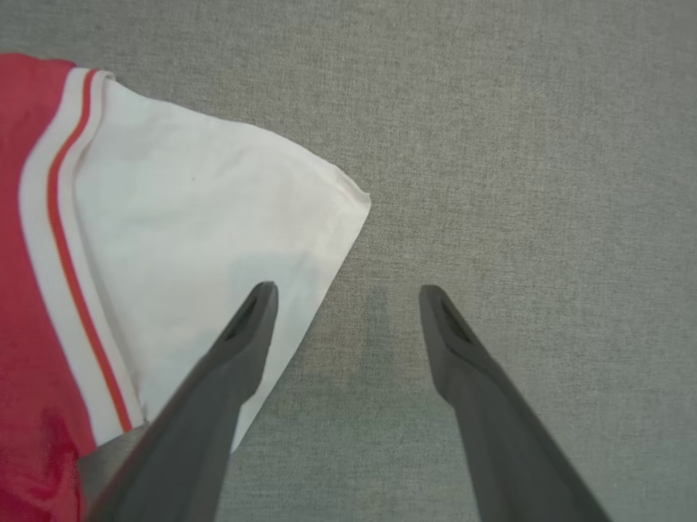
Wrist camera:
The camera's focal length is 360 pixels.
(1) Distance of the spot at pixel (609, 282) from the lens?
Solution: Looks like 189 millimeters.
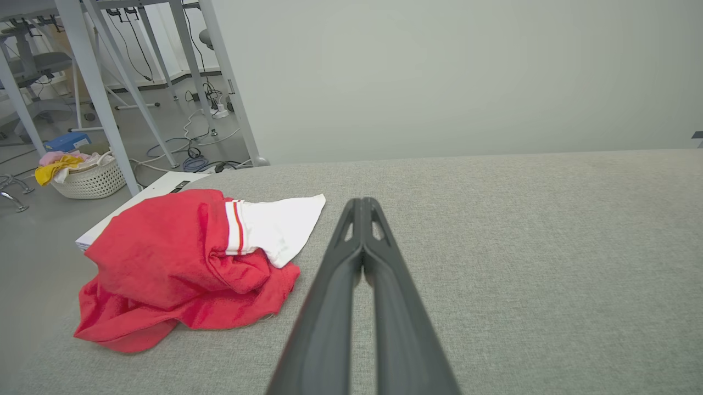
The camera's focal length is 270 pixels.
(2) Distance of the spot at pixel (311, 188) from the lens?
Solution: Looks like 398 millimeters.
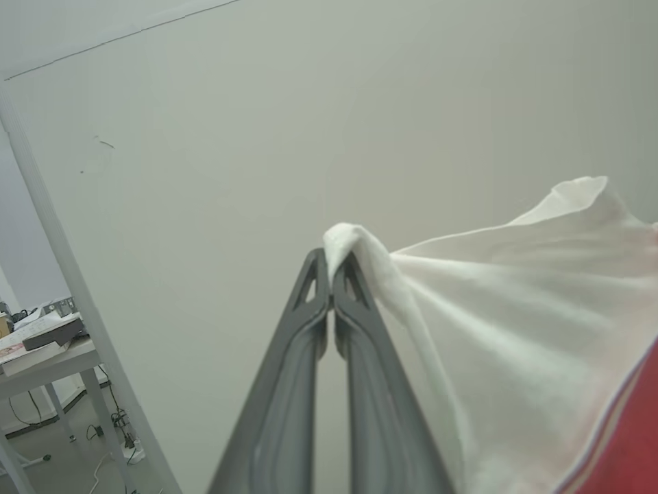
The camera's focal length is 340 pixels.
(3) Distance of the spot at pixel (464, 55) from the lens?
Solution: Looks like 486 millimeters.
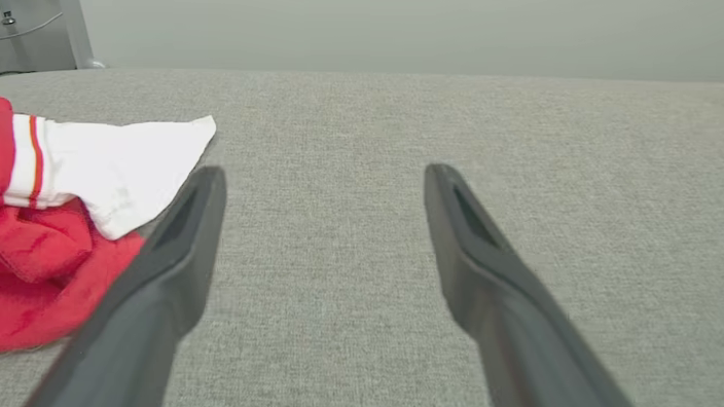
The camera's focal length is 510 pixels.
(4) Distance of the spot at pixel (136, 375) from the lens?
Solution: Looks like 66 millimeters.
